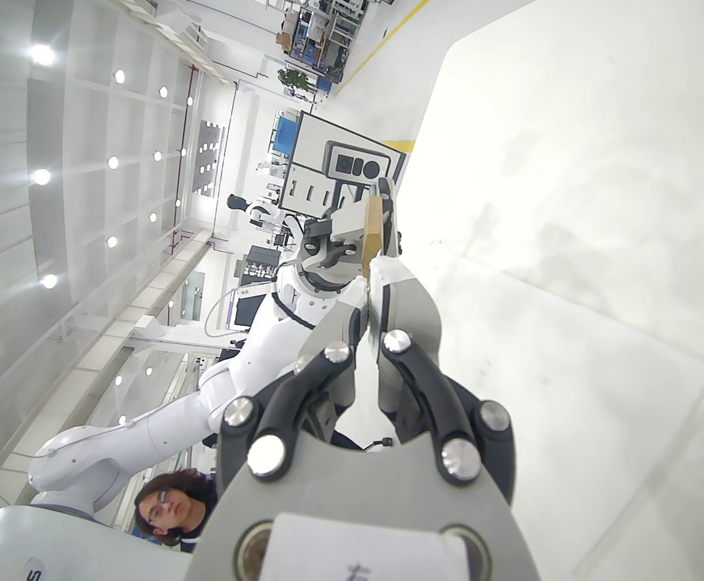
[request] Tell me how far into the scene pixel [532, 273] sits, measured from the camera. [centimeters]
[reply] Measured from the camera, pixel [532, 273] is 26.6 cm away.
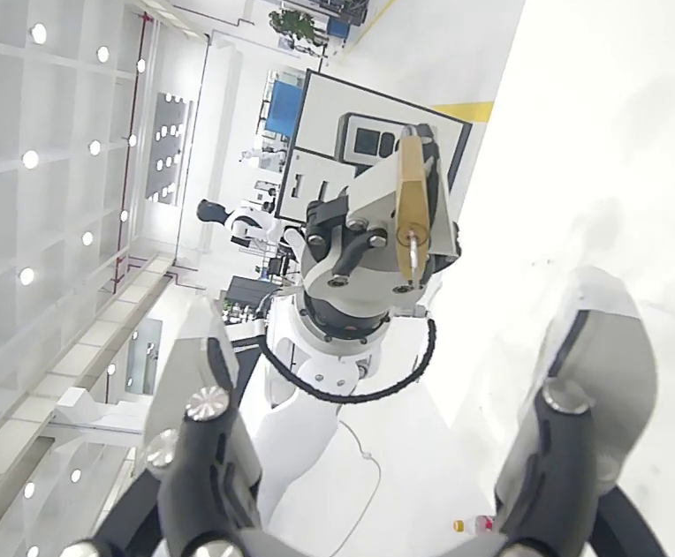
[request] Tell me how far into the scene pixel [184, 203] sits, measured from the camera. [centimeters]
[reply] Measured from the camera, pixel [184, 203] is 633.1 cm away.
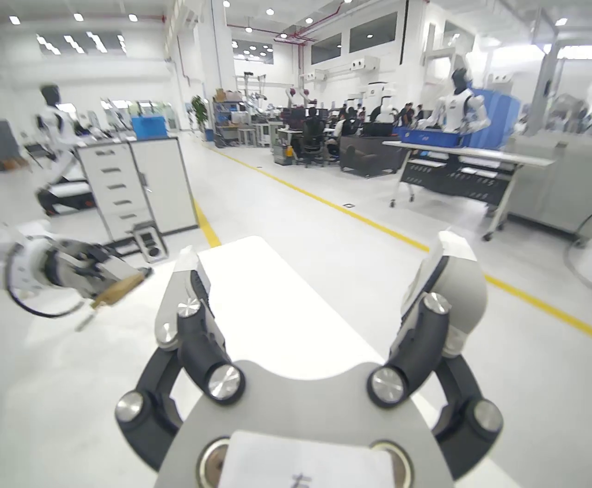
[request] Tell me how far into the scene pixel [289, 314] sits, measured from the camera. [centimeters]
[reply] Measured from the camera, pixel [289, 314] is 47.3 cm away.
